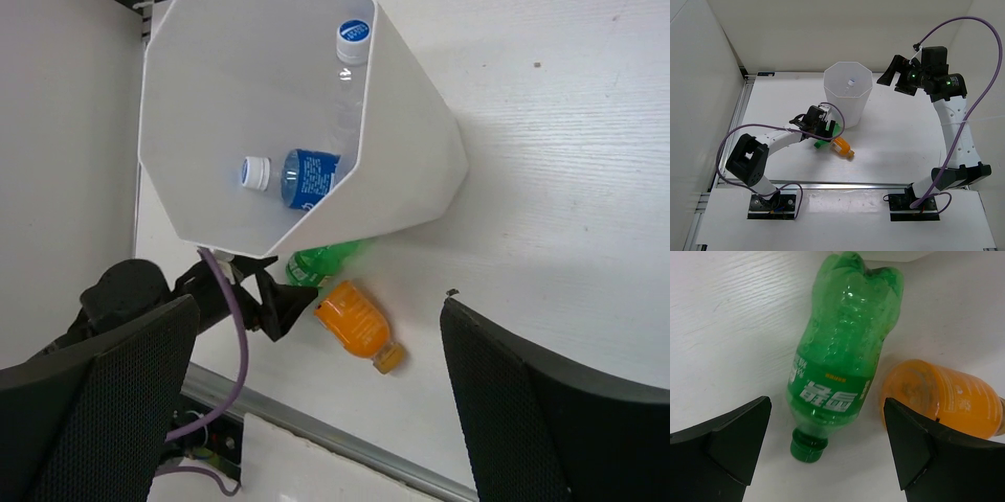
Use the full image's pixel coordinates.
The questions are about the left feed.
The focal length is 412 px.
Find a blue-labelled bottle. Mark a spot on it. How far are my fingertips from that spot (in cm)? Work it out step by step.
Where the fingertips would meet: pixel (317, 302), depth ≈ 14.9 cm
Blue-labelled bottle: pixel (311, 175), depth ≈ 37.9 cm
Ahead = object depth - fingertip depth = 37.9 - 14.9 = 23.0 cm
Right of the fingertips ≈ -1.6 cm
Down from the fingertips ≈ -9.2 cm
Distance = sqrt(ahead^2 + right^2 + down^2) = sqrt(23.0^2 + (-1.6)^2 + (-9.2)^2) = 24.8 cm
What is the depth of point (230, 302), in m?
0.42
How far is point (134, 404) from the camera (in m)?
0.10
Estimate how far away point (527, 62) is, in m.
0.43
